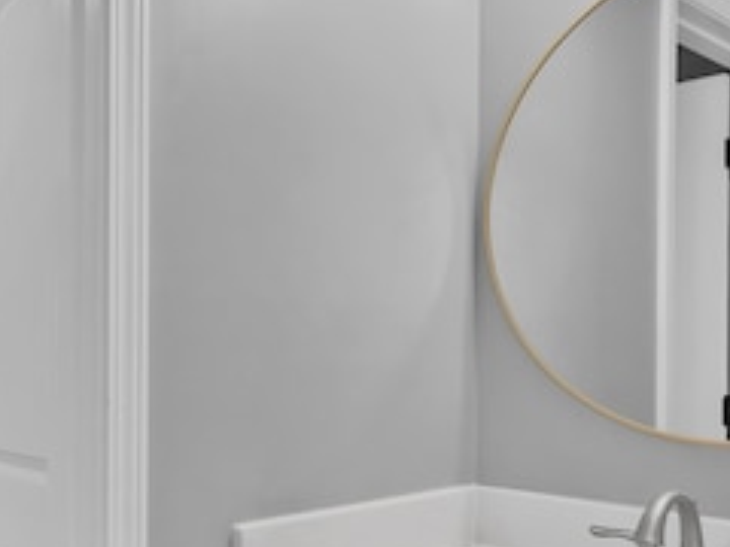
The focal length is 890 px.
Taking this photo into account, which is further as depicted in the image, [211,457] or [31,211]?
[31,211]

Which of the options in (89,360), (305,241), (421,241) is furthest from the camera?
(421,241)

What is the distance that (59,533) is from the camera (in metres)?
1.19

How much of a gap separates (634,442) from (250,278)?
2.33 feet

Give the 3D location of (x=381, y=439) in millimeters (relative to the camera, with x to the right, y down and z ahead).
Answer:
(19, 275, 1515)

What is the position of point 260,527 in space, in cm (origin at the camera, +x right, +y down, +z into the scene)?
(-15, 36, 127)

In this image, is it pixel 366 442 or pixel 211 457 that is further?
pixel 366 442

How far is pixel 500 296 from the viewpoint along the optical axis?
172cm

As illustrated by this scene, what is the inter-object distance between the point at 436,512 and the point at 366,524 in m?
0.21

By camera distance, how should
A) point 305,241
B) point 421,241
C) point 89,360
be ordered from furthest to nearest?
1. point 421,241
2. point 305,241
3. point 89,360

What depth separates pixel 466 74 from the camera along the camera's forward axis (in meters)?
1.78

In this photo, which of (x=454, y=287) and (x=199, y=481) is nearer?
(x=199, y=481)

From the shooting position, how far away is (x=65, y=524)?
1170mm

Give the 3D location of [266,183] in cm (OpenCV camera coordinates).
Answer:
(-15, -13, 134)

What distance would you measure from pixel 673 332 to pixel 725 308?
0.08m

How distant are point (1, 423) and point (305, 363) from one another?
2.01 ft

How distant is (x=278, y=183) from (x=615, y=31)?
0.65 meters

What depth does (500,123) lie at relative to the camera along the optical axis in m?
1.77

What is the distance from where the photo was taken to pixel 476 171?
1.79 meters

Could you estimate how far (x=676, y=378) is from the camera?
1562 mm

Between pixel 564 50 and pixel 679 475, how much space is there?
0.73 m

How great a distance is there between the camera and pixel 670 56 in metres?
1.61

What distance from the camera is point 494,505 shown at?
1.72 metres
